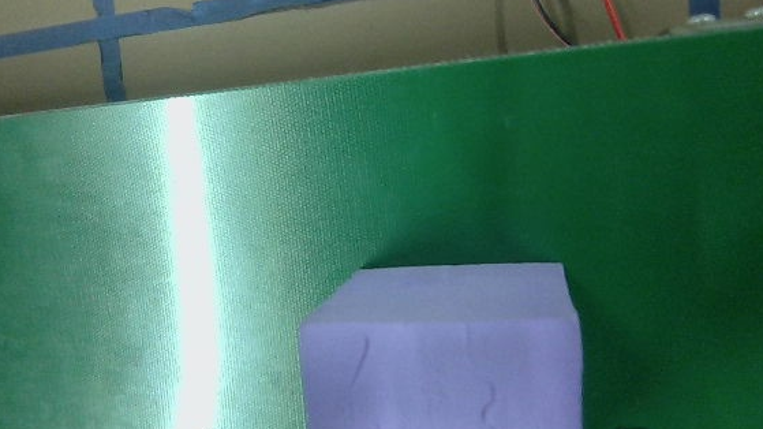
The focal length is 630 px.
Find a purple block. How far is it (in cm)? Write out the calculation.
Pixel: (442, 369)
Edges: (307, 415), (580, 403)
Size in the image = sqrt((580 - 307)^2 + (415 - 403)^2) = 273 px
Physical size ≈ 5.9 cm
Depth = focal length * physical size / size in the image = 630 * 5.9 / 273 = 13.6 cm
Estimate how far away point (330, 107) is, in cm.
18.7
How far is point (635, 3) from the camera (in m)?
0.229
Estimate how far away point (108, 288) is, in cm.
21.0
